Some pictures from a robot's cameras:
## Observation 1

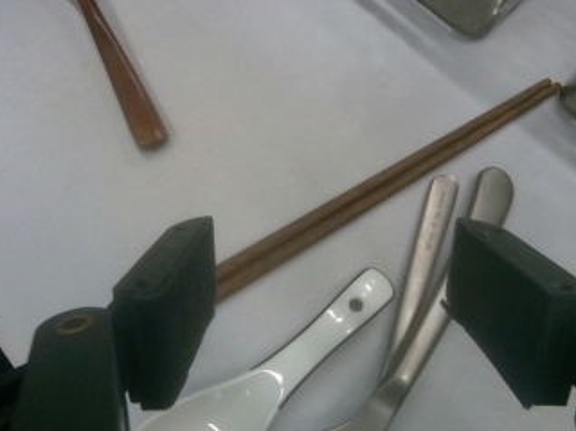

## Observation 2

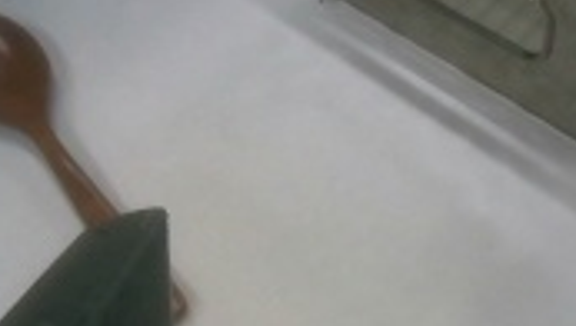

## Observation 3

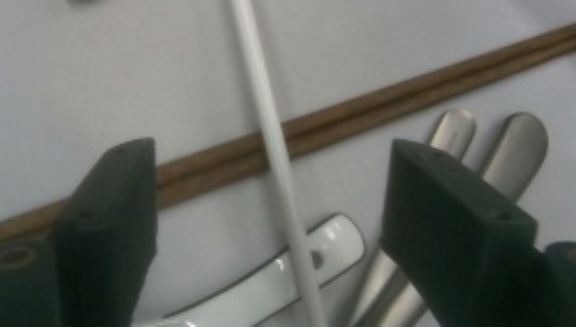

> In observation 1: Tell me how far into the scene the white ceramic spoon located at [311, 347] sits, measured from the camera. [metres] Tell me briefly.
About 0.164 m from the camera.
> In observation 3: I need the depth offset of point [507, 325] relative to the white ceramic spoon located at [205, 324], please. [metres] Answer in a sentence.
My estimate is -0.071 m.
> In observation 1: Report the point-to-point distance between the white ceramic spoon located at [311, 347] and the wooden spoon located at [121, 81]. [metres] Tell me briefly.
~0.161 m
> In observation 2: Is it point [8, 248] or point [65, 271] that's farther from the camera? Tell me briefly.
Point [8, 248].
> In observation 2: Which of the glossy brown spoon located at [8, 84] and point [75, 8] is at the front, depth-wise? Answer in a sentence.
That's the glossy brown spoon located at [8, 84].
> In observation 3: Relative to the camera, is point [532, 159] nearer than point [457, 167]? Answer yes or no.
No
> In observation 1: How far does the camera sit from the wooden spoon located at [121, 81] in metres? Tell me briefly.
0.201 m from the camera.
